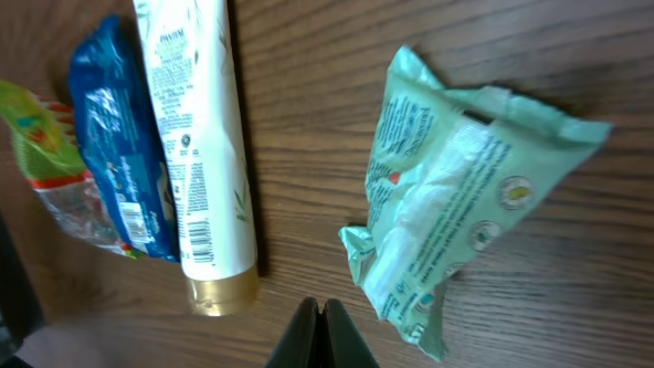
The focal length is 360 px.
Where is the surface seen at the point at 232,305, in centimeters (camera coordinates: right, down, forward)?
(-6.0, 7.7, 22.6)

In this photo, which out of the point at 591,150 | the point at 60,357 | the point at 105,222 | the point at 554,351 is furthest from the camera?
the point at 60,357

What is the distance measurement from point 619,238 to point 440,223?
0.077m

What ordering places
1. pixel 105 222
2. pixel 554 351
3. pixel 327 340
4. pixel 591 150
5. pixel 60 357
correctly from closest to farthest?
1. pixel 327 340
2. pixel 591 150
3. pixel 554 351
4. pixel 105 222
5. pixel 60 357

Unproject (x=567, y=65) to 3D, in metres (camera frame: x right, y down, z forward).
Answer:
(0.092, -0.045, 0.138)

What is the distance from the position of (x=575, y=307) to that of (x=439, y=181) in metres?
0.095

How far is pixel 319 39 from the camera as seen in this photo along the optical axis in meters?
0.184

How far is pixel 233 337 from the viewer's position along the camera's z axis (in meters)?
0.303

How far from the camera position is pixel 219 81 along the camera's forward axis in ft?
0.652

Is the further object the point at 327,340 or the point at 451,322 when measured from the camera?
the point at 451,322

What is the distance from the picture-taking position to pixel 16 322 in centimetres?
51.1

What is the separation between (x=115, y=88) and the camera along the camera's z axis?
0.237m

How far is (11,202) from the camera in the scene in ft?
1.535

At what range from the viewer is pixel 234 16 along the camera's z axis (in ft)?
0.672

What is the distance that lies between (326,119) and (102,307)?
40.0cm

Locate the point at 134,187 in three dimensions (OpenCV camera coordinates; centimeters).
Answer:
(-14.0, 0.2, 25.6)

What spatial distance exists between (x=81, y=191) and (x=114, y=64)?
109 millimetres

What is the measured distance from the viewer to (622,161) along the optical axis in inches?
5.44

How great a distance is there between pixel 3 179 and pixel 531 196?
23.39 inches

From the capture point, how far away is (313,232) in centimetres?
22.5

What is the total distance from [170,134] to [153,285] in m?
0.205

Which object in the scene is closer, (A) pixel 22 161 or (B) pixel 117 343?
(A) pixel 22 161

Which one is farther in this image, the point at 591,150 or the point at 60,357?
the point at 60,357
